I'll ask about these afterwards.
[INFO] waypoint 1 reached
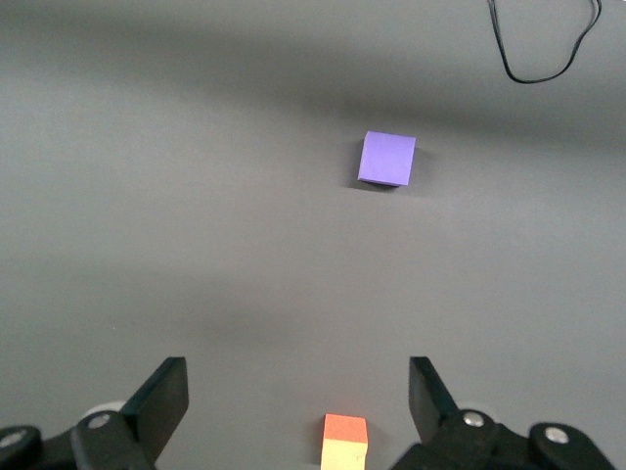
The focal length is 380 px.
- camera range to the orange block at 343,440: 519 mm.
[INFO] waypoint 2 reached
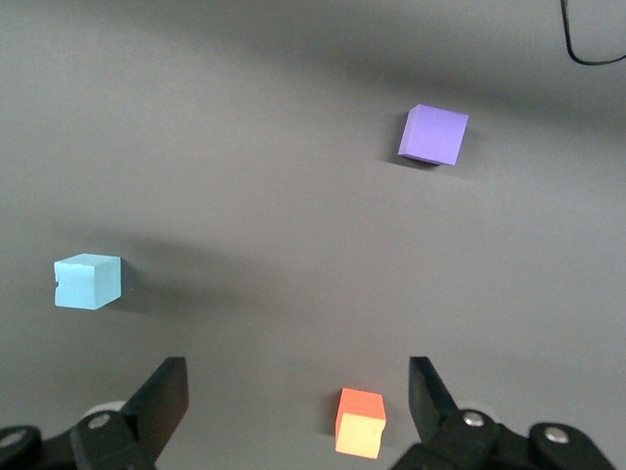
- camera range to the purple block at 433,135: 452 mm.
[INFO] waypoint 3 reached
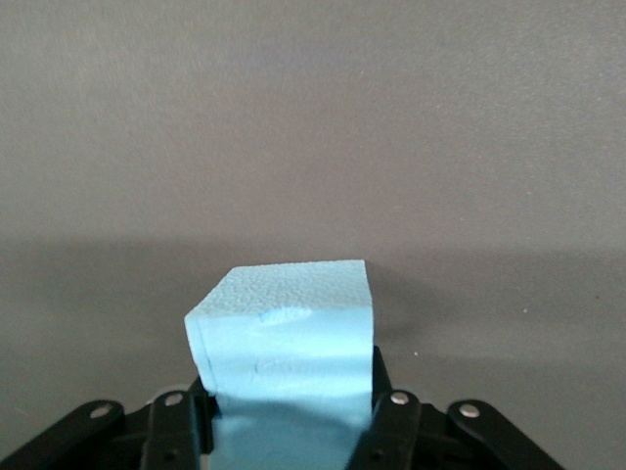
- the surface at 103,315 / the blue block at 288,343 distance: 117 mm.
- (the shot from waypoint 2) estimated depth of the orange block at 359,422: 522 mm.
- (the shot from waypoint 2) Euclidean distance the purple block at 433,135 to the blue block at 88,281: 485 mm.
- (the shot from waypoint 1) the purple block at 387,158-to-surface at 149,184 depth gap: 82 mm.
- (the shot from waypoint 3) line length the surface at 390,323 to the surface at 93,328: 144 mm.
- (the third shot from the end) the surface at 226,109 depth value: 542 mm.
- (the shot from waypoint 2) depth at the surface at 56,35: 512 mm.
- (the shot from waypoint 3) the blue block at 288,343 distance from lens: 115 mm.
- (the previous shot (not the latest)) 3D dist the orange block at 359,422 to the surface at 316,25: 538 mm.
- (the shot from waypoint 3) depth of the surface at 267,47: 156 mm.
